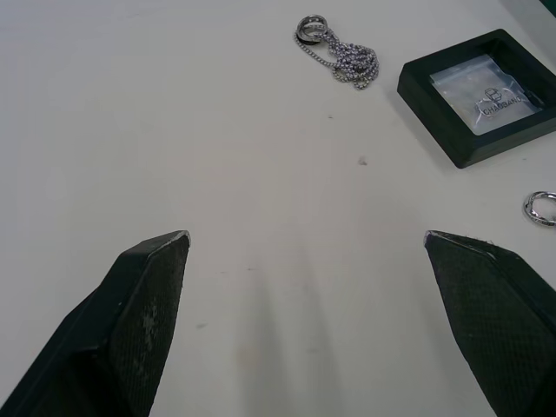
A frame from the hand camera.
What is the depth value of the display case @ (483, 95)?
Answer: Maybe 0.205 m.
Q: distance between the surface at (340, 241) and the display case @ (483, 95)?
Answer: ~0.129 m
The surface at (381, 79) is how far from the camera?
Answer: Depth: 0.225 m.
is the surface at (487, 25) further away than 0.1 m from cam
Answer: Yep.
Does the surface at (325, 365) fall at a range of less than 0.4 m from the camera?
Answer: Yep.
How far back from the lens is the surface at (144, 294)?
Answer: 0.068 m or so.
